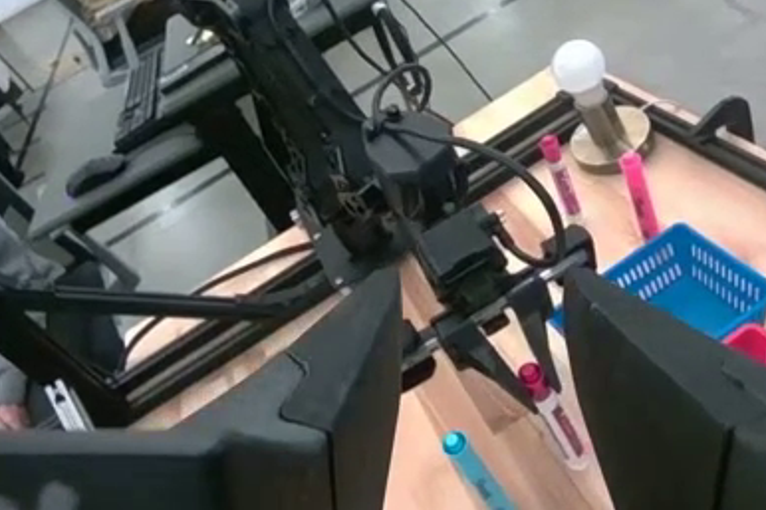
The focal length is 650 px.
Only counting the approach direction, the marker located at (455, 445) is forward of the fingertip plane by 0.249 m.
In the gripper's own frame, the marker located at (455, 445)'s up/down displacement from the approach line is 0.267 m down.
